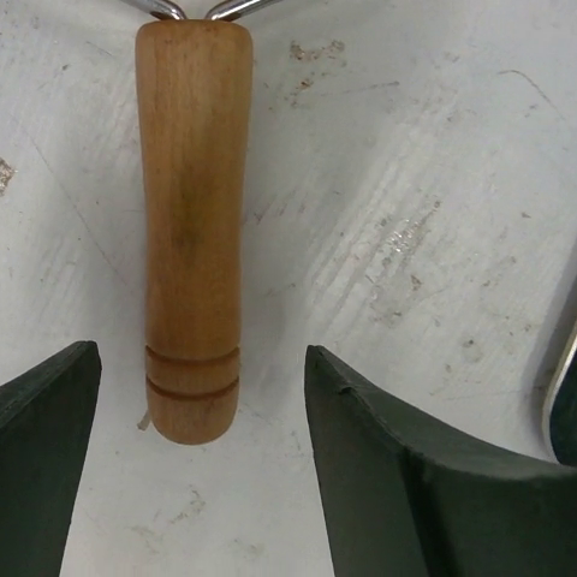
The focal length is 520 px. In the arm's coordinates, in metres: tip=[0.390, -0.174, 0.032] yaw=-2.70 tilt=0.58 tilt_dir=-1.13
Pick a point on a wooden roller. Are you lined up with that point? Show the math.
Wooden roller: pixel (194, 53)
Spot straight below the gripper: (200, 354)
Offset right in the picture ≈ -0.001 m
Offset up in the picture ≈ 0.078 m
Picture right, in the arm's axes = (cos(yaw), sin(yaw)) = (cos(-2.70), sin(-2.70)) = (-0.904, -0.427)
Picture up, in the arm's axes = (-sin(yaw), cos(yaw)) = (0.427, -0.904)
Move = offset right × picture right + offset up × picture up = -0.001 × (-0.904, -0.427) + 0.078 × (0.427, -0.904) = (0.034, -0.070) m
Target = tip + move = (0.390, -0.174) + (0.034, -0.070) = (0.424, -0.244) m
Length of the move = √(0.034² + (-0.070)²) = 0.078 m
Lined up (within 0.02 m)? 0.078 ≥ 0.02, so no
